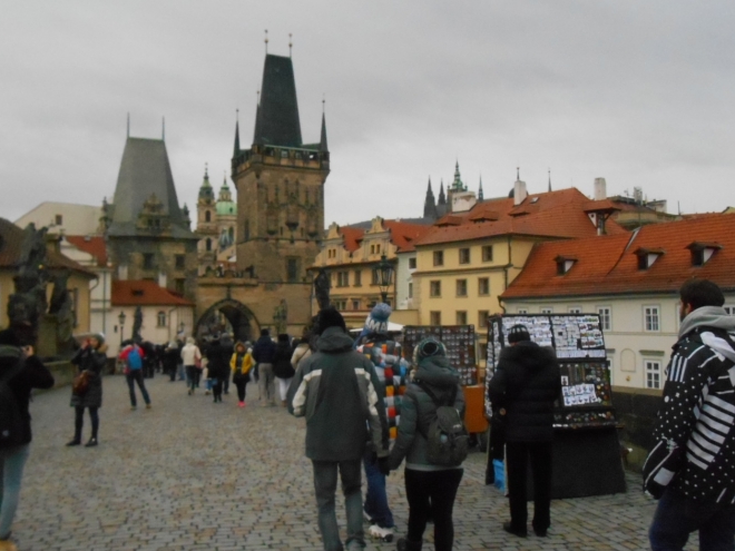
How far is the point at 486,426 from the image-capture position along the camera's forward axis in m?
10.4

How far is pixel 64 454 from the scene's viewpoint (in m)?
11.3

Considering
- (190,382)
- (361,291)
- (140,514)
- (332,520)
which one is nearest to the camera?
(332,520)

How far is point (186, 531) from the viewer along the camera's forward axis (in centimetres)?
683

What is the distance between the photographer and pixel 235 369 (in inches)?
729

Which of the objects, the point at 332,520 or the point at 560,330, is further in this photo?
the point at 560,330

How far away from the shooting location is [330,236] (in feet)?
232

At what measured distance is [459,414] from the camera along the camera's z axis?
5.61m

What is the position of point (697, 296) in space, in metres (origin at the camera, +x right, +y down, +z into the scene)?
(1.69, 0.11, 4.32)

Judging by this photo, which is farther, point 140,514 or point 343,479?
point 140,514

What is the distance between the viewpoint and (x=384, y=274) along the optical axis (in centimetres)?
2133

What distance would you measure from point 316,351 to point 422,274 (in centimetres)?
4507

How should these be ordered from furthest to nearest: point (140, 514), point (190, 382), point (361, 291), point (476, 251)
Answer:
point (361, 291)
point (476, 251)
point (190, 382)
point (140, 514)

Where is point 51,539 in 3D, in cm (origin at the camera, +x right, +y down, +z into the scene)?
(-251, 209, 667)

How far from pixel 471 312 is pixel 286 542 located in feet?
135

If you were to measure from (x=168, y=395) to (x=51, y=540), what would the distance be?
16036 mm

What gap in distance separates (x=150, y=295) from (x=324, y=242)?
18.1 metres

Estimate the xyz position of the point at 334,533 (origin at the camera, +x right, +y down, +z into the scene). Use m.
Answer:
(-0.22, 1.76, 5.73)

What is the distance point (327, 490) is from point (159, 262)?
7237 cm

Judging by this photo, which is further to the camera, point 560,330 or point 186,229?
point 186,229

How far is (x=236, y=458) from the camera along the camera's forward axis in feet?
35.5

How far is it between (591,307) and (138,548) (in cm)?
3405

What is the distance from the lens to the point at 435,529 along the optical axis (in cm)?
564
